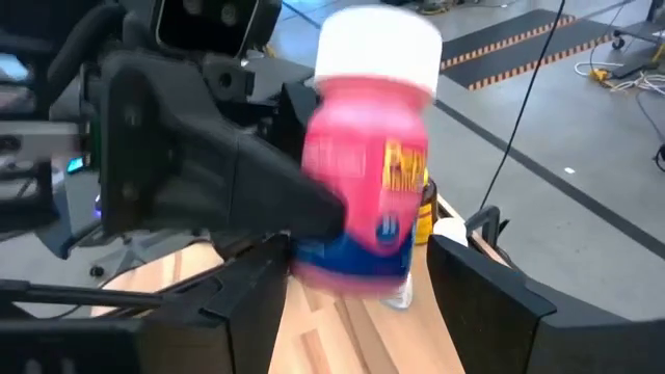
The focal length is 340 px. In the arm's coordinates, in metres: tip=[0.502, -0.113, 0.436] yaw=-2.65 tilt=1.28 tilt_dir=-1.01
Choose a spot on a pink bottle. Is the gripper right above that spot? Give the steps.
Pink bottle: pixel (379, 56)
Going straight down, the gripper lands at: (362, 245)
Offset right in the picture ≈ 0.016 m
Offset up in the picture ≈ 0.026 m
Picture right, in the arm's axes = (cos(yaw), sin(yaw)) = (cos(-2.65), sin(-2.65)) = (-0.882, -0.472)
Picture up, in the arm's axes = (-sin(yaw), cos(yaw)) = (0.472, -0.882)
Move = offset right × picture right + offset up × picture up = 0.016 × (-0.882, -0.472) + 0.026 × (0.472, -0.882) = (-0.002, -0.030) m
Goal = tip + move = (0.502, -0.113) + (-0.002, -0.030) = (0.500, -0.143) m
Distance to move = √((-0.002)² + (-0.030)²) = 0.030 m
Lined up (within 0.02 m)? 0.030 ≥ 0.02, so no
